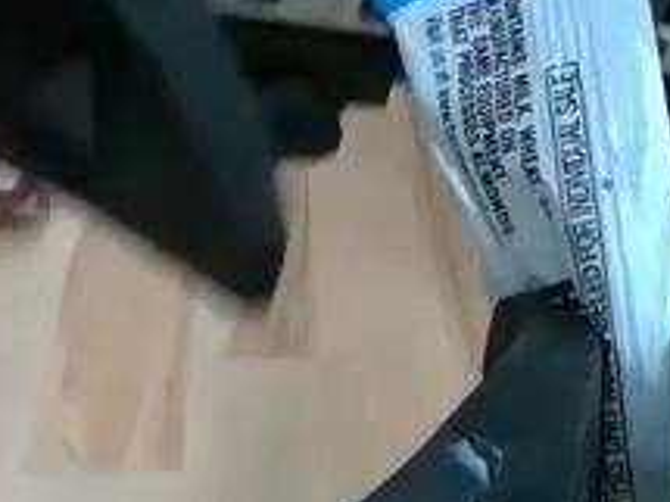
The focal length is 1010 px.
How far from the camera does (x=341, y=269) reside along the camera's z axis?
1.335ft

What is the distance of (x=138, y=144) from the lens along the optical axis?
0.126m

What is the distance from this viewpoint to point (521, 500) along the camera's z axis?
0.064 m

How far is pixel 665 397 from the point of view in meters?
0.096

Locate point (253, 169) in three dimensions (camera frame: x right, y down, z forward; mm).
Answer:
(-8, -9, 112)

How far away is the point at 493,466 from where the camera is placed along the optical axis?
69 millimetres

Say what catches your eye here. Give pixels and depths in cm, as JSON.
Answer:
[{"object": "blue-and-white bar", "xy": [556, 91], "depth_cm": 9.7}]

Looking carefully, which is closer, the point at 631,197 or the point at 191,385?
the point at 631,197

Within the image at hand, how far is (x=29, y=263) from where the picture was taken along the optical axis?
1.288ft

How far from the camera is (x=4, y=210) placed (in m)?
0.404

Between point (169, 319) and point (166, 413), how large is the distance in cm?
4.3

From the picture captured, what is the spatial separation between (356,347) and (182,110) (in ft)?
0.860

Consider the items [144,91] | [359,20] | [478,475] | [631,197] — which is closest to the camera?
[478,475]

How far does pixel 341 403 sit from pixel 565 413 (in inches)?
10.87

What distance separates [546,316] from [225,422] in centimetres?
25.2

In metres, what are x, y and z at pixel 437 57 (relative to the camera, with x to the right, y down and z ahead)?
(0.010, -0.019, 0.101)

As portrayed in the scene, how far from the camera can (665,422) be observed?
0.097 m

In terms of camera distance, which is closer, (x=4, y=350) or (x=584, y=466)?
(x=584, y=466)
